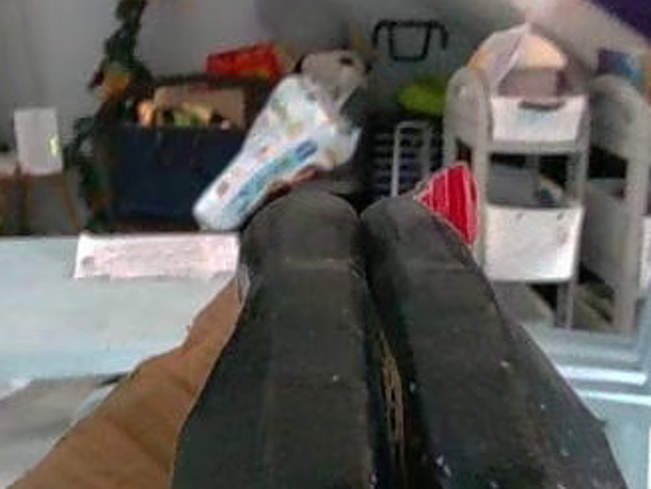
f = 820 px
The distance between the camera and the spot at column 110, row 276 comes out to one thousand three hundred thirty-one millimetres.
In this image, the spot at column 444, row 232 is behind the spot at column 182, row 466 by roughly twenty-two millimetres.
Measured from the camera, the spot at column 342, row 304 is seventy-one millimetres away.
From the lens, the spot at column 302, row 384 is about sixty-three millimetres away.
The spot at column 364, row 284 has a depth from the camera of seventy-nine millimetres.
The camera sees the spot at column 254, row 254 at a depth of eighty-six millimetres.
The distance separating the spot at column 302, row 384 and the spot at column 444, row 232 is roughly thirty-one millimetres.
